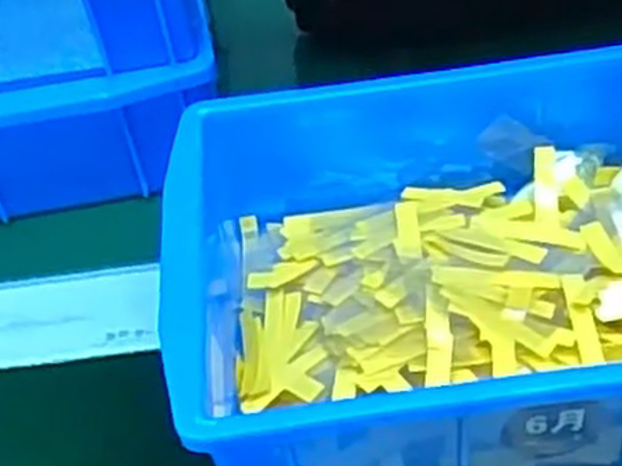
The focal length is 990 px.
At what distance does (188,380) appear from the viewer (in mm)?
258

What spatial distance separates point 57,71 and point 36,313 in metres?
0.088

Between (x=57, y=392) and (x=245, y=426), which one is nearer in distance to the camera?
(x=245, y=426)

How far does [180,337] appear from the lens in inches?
10.56

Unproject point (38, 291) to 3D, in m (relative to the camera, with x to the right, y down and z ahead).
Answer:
(-0.103, 0.022, 0.374)

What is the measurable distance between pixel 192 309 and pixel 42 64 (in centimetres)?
12.9

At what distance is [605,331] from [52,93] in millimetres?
210

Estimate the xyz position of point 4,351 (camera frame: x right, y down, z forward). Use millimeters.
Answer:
(-109, 42, 354)

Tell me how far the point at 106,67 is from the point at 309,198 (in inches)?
3.43

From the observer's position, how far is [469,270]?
1.026 ft

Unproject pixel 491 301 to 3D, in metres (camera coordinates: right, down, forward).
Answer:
(0.057, 0.021, 0.306)

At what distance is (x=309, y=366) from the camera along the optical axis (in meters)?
0.304

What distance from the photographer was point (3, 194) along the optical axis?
392mm

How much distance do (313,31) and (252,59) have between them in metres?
0.087

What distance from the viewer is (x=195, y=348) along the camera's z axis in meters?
0.266

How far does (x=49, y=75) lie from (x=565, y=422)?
0.215m

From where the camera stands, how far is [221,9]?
0.539m

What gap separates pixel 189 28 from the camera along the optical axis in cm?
35.5

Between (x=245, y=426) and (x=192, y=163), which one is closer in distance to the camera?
(x=245, y=426)

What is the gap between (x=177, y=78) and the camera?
0.362 m
